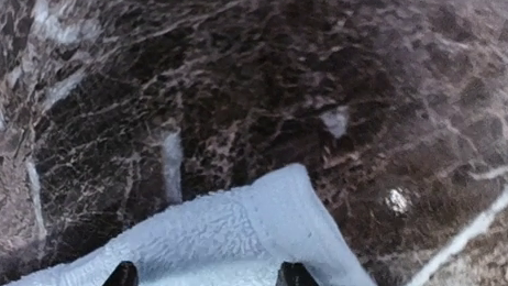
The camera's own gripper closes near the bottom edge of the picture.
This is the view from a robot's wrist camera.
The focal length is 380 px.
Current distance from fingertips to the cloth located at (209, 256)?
0.9 centimetres
